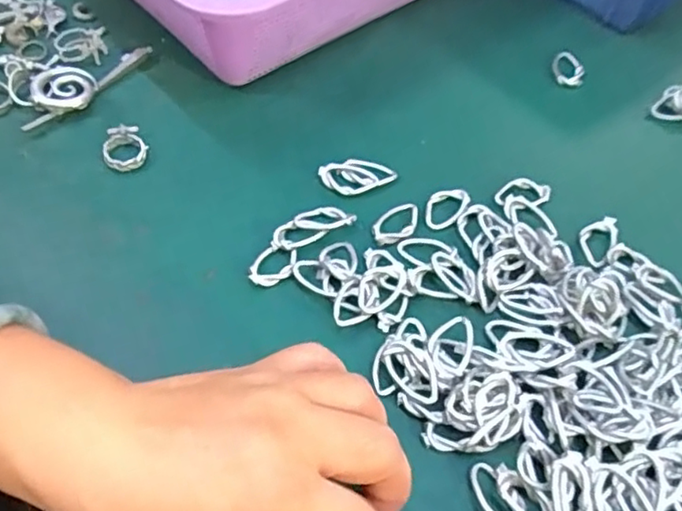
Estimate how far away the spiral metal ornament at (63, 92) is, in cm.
38.2
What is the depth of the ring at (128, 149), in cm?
35.6
